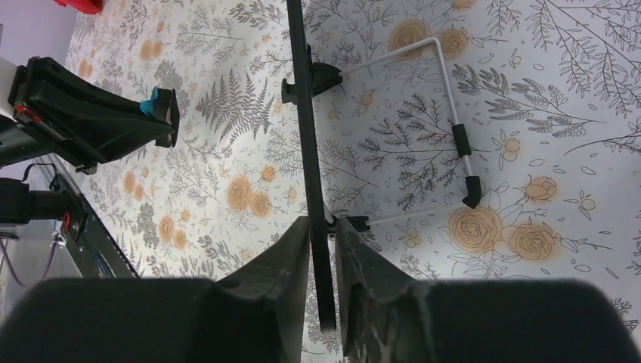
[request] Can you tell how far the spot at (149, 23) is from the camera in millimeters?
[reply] About 576 millimeters
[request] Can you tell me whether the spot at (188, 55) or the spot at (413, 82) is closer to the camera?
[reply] The spot at (413, 82)
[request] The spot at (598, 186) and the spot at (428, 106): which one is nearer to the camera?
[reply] The spot at (598, 186)
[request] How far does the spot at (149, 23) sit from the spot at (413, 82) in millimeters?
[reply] About 518 millimeters
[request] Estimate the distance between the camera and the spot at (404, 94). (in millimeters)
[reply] About 302 millimeters
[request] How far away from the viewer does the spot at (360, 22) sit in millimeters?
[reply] About 333 millimeters
